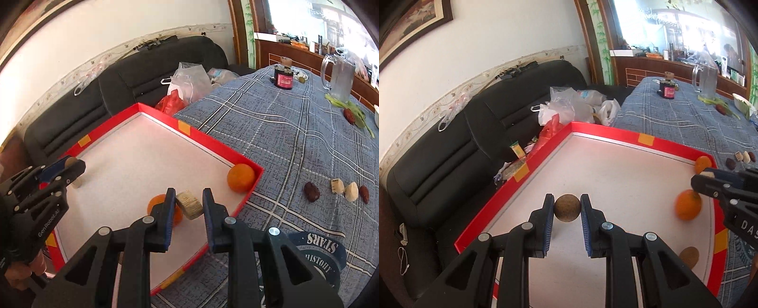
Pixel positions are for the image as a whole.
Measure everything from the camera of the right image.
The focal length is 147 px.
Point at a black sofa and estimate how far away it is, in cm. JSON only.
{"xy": [450, 142], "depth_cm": 63.6}
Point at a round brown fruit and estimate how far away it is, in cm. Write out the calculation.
Location: (567, 208)
Edge pixels: (566, 193), (568, 222)
Span in pixels = √((568 − 566)² + (222 − 193)²) = 29 px
Actual span ≈ 2.3 cm
Distance = focal length × actual span ÷ span in pixels = 147 × 2.3 ÷ 29 = 11.7 cm
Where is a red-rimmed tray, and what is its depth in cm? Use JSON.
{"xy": [606, 133], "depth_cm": 23.7}
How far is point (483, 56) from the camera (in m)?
0.757
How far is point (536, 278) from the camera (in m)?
0.102
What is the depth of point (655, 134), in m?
0.250
